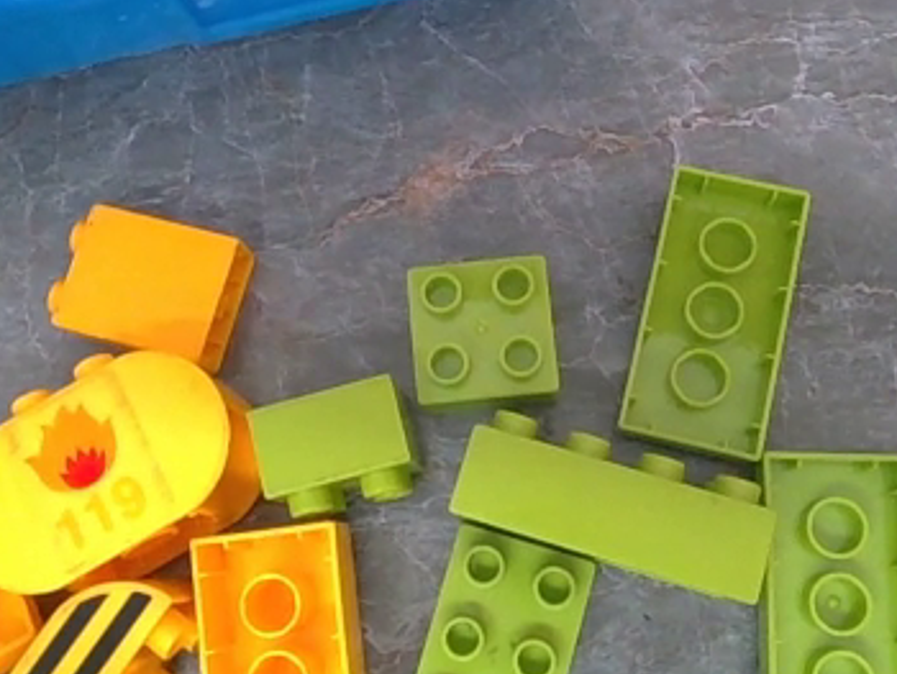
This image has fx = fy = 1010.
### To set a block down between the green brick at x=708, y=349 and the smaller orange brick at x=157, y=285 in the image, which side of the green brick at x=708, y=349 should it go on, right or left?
left

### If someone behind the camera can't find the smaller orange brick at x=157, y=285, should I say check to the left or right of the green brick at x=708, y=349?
left

